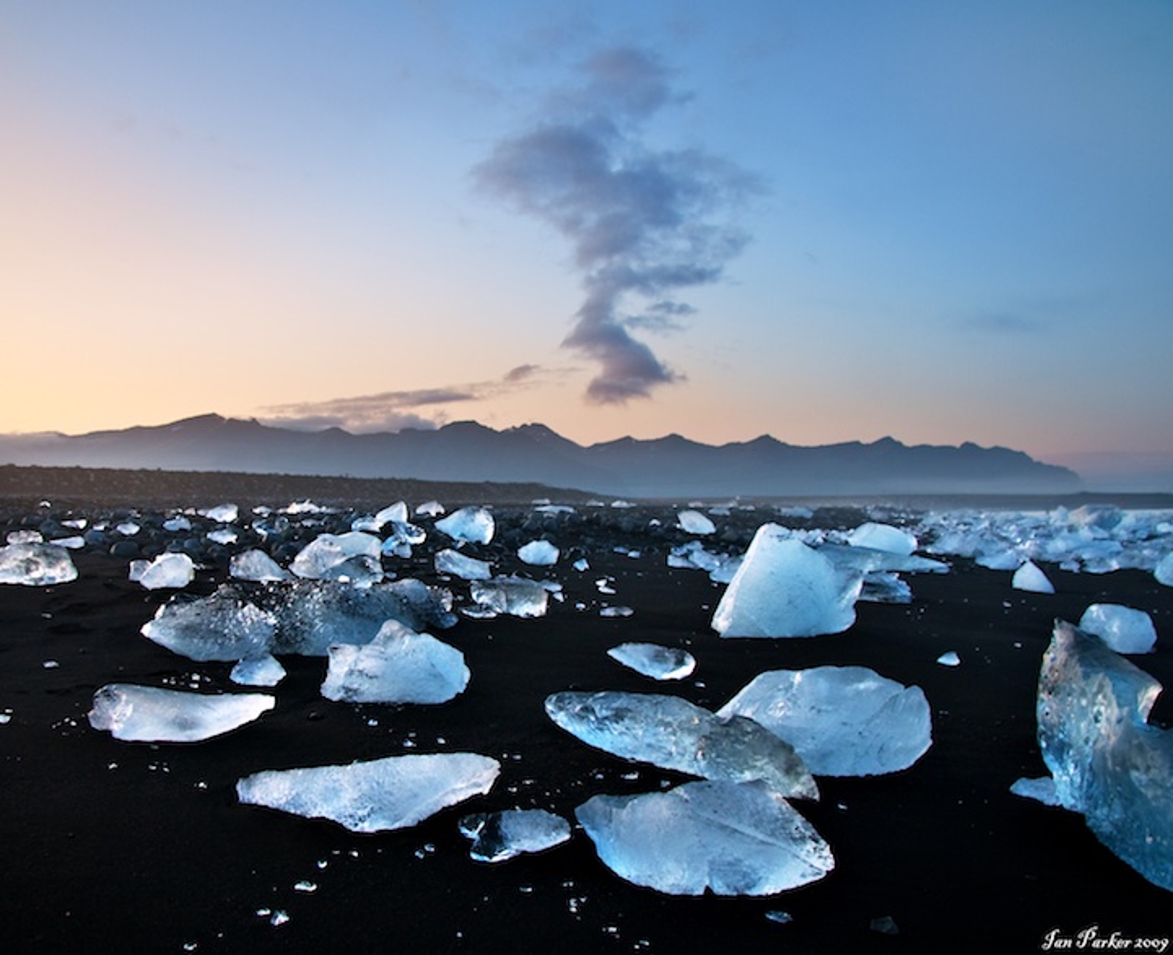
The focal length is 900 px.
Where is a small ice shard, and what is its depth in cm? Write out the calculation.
Location: (682, 739)
Edges: (545, 703), (812, 778)
Span in pixels = √((812 - 545)² + (778 - 703)²) = 277 px
Physical span ≈ 58.6 cm
Distance = focal length · physical span / span in pixels = 900 · 58.6 / 277 = 190.4 cm
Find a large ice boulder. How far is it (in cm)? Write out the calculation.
Location: (1108, 747)
Edges: (1059, 620), (1170, 890)
Span in pixels = √((1170 - 1059)² + (890 - 620)²) = 292 px
Physical span ≈ 56.5 cm
Distance = focal length · physical span / span in pixels = 900 · 56.5 / 292 = 174.1 cm
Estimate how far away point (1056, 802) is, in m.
1.804
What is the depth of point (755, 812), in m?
1.536
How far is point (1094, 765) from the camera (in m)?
1.730
